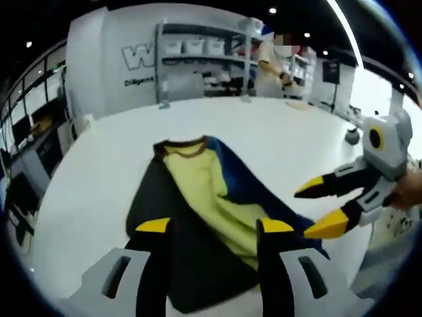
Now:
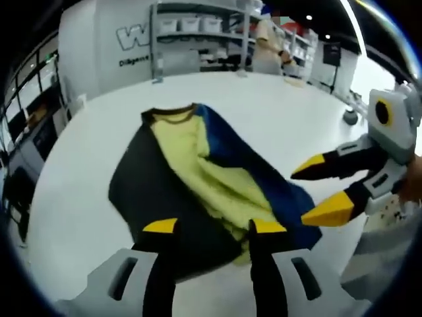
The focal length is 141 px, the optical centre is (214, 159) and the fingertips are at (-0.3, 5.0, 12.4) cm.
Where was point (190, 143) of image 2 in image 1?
[205, 179]
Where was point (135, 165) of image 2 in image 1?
[152, 201]
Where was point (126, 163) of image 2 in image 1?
[141, 197]
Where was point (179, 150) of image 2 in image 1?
[195, 186]
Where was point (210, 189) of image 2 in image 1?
[230, 227]
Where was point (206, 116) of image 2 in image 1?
[219, 151]
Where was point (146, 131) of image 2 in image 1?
[159, 164]
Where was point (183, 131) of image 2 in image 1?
[197, 166]
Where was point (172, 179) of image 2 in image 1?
[189, 214]
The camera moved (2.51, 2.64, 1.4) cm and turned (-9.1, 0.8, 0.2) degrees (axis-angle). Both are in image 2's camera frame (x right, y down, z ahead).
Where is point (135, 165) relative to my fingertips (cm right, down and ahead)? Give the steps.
In image 1: (152, 201)
Lens distortion: too large to triangulate
Estimated depth ≈ 22.1 cm
Right of the camera ≈ -13.9 cm
Down from the camera ≈ 1.1 cm
Offset = (right, down, depth) - fingertips = (-13.9, 1.1, 22.1) - (-0.3, 5.0, 12.4) = (-13.6, -3.9, 9.7) cm
Between the fingers? no
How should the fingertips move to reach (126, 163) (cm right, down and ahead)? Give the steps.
In image 1: (141, 197)
Lens distortion: too large to triangulate
Estimated depth ≈ 22.6 cm
Right of the camera ≈ -16.4 cm
Down from the camera ≈ 0.8 cm
Offset = (right, down, depth) - fingertips = (-16.4, 0.8, 22.6) - (-0.3, 5.0, 12.4) = (-16.1, -4.2, 10.2) cm
Between the fingers? no
